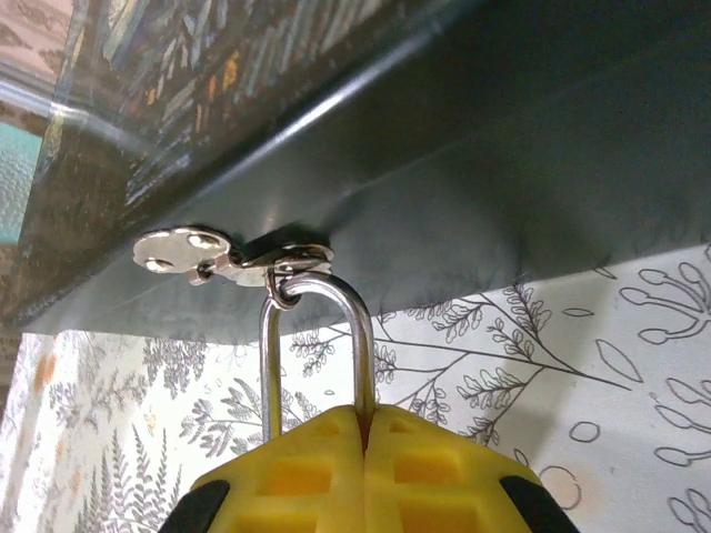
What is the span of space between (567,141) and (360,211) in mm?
31

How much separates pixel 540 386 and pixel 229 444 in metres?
0.138

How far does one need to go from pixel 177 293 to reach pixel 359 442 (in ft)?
0.207

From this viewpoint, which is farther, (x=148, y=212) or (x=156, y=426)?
(x=156, y=426)

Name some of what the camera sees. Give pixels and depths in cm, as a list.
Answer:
- padlock (362,344): 8.3 cm

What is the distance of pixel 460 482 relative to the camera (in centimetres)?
6.6

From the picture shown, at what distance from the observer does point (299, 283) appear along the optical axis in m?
0.085

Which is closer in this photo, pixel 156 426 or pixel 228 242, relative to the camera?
pixel 228 242

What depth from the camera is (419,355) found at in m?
0.128

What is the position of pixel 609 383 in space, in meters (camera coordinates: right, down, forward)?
(0.054, 0.025, 0.093)

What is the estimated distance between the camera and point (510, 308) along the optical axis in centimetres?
11.2

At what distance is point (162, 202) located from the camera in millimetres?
70

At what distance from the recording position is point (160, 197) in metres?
0.071

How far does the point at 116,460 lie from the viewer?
0.872 feet

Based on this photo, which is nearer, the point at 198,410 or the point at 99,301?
the point at 99,301

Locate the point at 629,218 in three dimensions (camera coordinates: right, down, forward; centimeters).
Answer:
(4.7, -0.8, 7.5)

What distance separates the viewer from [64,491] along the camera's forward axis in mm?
318

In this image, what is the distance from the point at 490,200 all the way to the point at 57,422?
43.5 cm
